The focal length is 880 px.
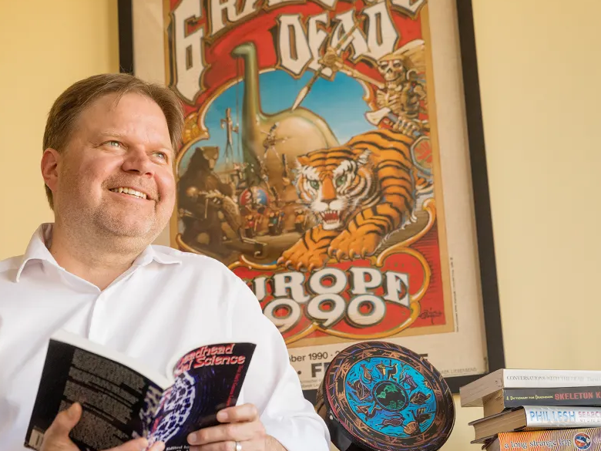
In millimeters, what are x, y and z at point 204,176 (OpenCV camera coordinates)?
(-236, -121, 2153)

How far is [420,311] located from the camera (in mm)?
2023

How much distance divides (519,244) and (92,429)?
1208 millimetres

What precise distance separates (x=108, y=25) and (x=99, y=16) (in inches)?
1.5

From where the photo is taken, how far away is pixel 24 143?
7.36ft

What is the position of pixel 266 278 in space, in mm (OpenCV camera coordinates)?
(-81, 126, 2079)

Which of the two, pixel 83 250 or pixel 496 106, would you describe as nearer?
pixel 83 250

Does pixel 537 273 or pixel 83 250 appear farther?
pixel 537 273

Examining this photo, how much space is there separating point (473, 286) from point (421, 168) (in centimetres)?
31

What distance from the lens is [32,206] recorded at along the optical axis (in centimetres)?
219

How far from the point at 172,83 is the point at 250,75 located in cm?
20

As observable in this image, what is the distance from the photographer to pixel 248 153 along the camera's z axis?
2.15 meters

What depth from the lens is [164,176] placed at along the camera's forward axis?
169cm

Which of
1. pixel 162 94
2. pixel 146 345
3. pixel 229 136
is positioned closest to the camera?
pixel 146 345

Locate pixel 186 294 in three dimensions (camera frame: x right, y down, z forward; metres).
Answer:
(-0.21, 0.13, 1.61)

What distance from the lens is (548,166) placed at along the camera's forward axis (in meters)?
2.10

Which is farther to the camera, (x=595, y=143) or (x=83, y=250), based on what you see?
(x=595, y=143)

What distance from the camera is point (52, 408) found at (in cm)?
118

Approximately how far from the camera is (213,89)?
221cm

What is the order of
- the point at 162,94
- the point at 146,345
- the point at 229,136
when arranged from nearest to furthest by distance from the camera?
the point at 146,345, the point at 162,94, the point at 229,136

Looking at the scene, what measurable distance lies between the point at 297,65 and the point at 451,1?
422mm

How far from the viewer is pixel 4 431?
142cm

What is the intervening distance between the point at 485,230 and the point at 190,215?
70 cm
